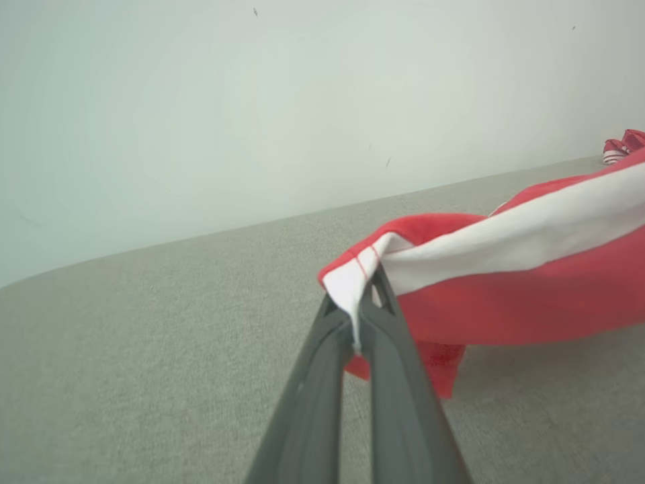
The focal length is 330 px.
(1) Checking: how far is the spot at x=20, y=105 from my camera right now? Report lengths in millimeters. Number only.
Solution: 476
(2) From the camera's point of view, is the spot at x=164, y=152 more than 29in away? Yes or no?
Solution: no
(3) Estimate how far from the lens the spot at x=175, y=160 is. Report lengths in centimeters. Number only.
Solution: 54.4
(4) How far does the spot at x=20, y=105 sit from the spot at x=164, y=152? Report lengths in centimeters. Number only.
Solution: 18.9
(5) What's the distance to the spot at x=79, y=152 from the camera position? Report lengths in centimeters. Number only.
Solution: 51.4
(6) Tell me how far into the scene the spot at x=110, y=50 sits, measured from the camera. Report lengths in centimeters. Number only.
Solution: 46.9
